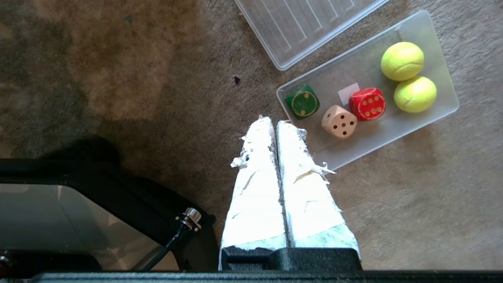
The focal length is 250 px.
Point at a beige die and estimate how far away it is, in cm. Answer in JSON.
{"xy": [339, 121], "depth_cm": 45.5}
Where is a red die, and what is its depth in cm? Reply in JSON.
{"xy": [367, 103], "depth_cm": 44.7}
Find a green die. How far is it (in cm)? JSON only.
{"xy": [301, 101], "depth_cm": 44.5}
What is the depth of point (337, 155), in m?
0.494
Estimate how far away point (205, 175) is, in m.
0.551
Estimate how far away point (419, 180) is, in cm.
54.9
